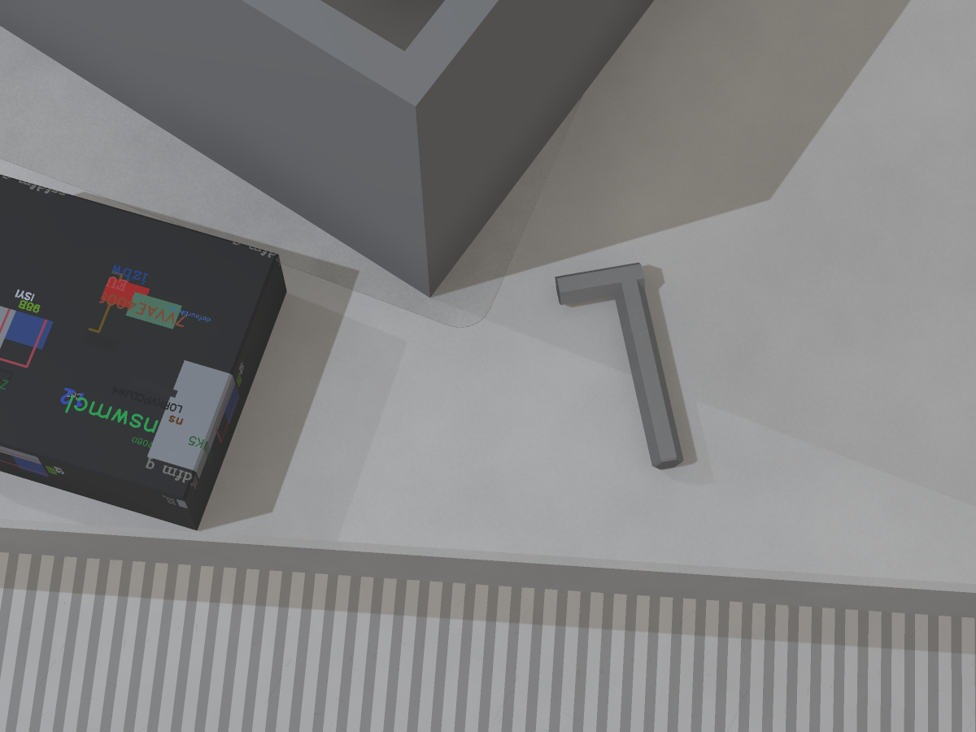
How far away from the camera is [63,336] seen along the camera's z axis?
636 millimetres

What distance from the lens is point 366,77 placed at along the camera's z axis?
22.12 inches

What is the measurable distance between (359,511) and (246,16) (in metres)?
0.150

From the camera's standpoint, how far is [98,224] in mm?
648

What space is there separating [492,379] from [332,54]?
13.3cm

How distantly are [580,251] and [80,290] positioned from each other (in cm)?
14.7

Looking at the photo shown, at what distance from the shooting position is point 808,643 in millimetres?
1598

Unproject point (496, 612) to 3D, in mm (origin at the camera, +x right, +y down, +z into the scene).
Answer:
(6, 174, 1608)

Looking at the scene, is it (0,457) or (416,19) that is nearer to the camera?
(0,457)

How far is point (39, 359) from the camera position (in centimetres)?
63.3

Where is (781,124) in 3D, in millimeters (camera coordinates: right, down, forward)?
(89, -73, 690)

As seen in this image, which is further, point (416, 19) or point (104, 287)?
point (416, 19)

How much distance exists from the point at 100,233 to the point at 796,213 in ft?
0.672

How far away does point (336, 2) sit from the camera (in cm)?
70.3

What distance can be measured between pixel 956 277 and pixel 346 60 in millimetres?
210

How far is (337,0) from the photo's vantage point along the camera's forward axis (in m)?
0.703

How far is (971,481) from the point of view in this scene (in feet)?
2.129

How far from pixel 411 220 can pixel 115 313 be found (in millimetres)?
88

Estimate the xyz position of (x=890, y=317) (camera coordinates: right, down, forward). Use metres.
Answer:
(0.118, -0.014, 0.667)

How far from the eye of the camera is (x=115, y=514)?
25.46 inches
